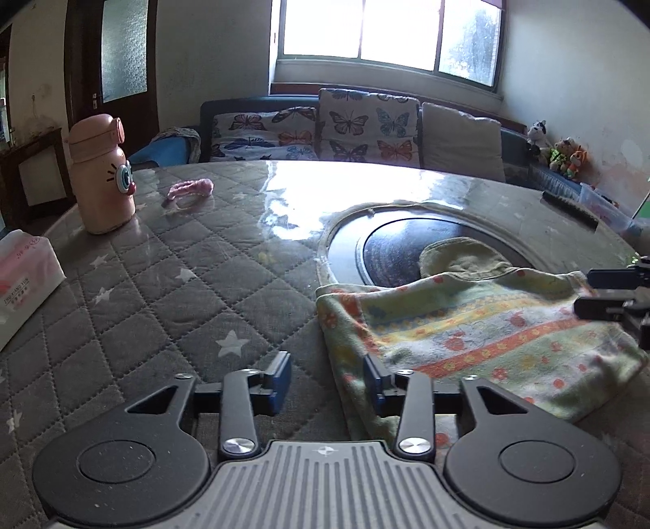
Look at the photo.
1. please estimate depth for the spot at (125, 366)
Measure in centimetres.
About 17.4 cm.
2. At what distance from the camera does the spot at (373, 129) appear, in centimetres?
Estimated at 155.9 cm.
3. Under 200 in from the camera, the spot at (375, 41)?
yes
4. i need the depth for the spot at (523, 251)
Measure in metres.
0.347 m or so.
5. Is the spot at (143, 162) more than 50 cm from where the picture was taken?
yes
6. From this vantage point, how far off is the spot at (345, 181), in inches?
Approximately 18.4 in.
